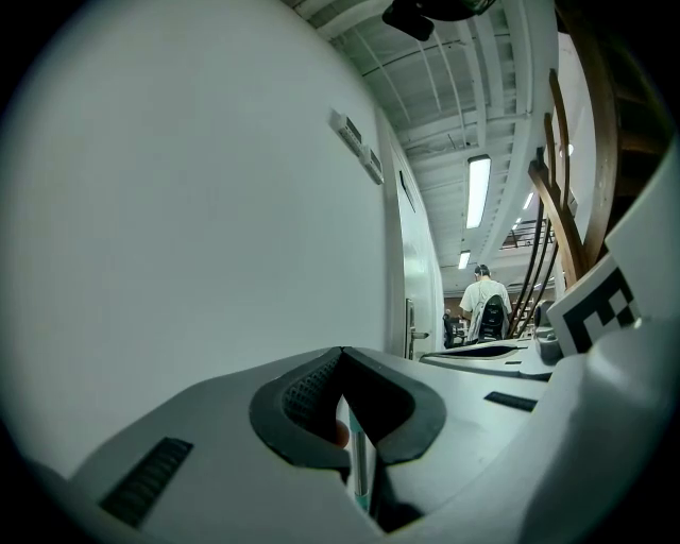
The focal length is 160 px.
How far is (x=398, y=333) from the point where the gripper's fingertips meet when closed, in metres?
0.32

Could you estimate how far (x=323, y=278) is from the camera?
200 mm

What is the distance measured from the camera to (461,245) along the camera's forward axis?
9.881 ft

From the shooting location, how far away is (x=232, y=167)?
0.373 ft

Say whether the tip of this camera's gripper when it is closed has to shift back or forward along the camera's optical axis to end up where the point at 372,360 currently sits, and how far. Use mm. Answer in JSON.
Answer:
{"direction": "back", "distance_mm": 26}

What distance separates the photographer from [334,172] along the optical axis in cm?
24.7

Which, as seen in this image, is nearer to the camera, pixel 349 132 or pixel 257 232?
pixel 257 232

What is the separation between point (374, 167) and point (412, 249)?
473mm

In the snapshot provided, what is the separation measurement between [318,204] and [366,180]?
0.22 meters

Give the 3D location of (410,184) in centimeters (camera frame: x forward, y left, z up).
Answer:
(106.6, -53.2, 65.9)

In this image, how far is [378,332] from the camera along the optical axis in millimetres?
321

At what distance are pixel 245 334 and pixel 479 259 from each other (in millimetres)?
4857

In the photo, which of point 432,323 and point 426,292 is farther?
point 432,323

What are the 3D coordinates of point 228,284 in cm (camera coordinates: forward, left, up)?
(11.0, 8.6, -1.0)

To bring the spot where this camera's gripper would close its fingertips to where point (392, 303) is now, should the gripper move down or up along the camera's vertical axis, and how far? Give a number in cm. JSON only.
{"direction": "down", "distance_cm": 2.9}

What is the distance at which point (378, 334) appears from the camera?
1.050ft

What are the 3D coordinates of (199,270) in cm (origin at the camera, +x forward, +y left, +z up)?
(9.3, 10.0, 0.1)

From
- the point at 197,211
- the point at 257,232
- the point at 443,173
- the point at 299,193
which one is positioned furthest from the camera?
the point at 443,173

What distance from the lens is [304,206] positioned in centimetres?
18.4

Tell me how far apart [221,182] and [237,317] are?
113 mm

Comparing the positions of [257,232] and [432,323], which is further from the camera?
[432,323]

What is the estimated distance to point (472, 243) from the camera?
2871mm

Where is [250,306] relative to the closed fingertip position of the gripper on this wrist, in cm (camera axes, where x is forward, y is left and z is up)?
(1.2, 8.3, 2.4)

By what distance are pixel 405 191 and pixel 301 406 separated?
0.99 metres

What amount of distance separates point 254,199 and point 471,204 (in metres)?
2.20

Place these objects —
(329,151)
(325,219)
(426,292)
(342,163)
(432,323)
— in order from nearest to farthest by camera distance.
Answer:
(325,219)
(329,151)
(342,163)
(426,292)
(432,323)

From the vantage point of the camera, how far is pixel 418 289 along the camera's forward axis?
75.7 cm
